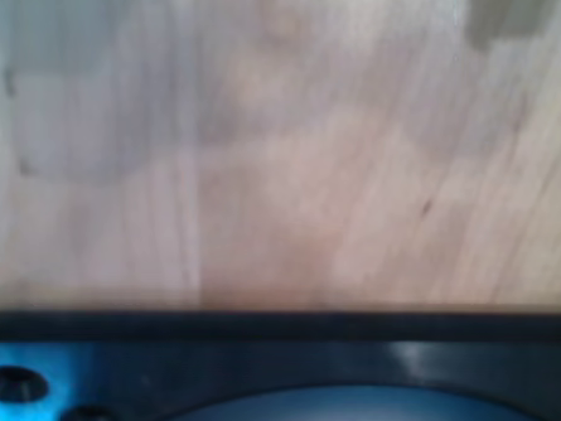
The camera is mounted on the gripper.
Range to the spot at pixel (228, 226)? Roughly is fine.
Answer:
~5 in
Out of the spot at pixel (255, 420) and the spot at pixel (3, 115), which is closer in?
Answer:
the spot at pixel (3, 115)
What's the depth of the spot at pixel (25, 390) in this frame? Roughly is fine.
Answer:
~5 in
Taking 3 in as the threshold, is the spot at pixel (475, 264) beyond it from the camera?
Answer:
yes
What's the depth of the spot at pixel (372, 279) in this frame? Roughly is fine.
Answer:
~5 in
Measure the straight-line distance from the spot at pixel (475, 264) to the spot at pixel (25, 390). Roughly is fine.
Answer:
~3 in
